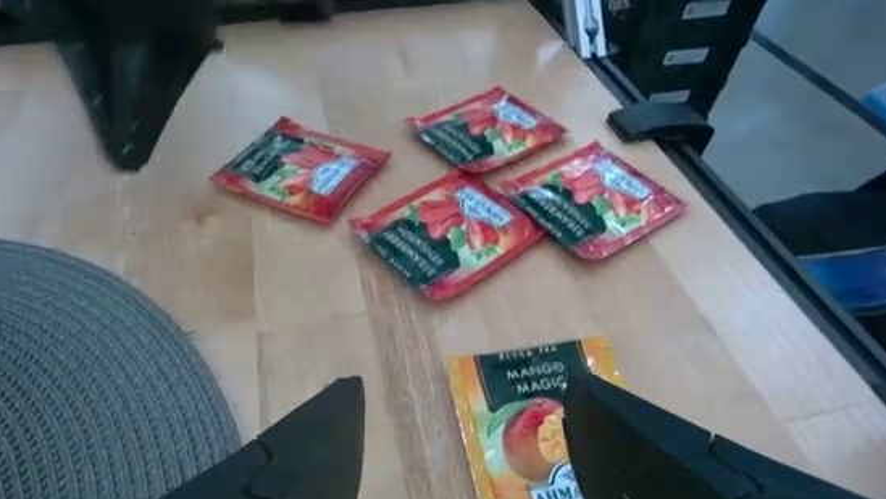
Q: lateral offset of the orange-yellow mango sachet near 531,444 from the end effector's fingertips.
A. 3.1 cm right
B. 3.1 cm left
A
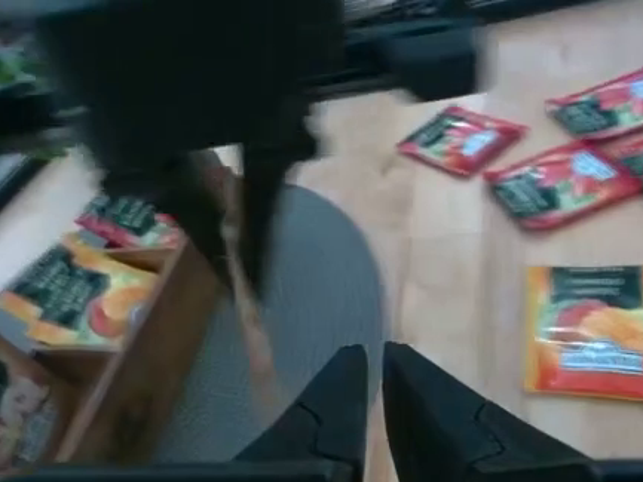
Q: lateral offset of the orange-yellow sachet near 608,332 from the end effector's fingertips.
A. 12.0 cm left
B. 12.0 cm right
B
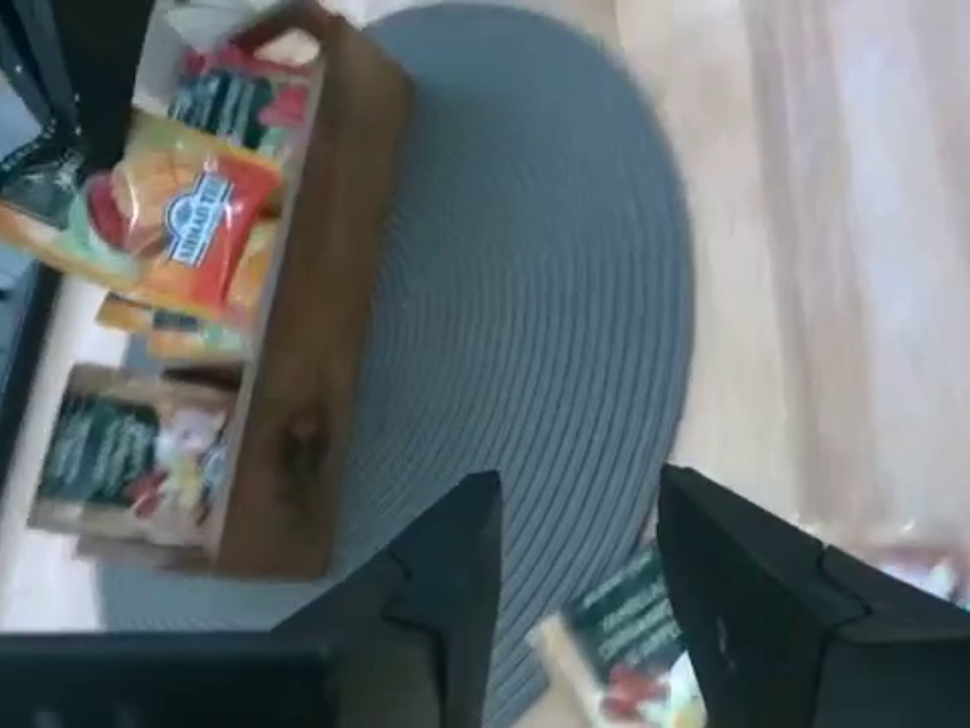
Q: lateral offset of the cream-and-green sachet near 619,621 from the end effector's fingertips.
2.0 cm right
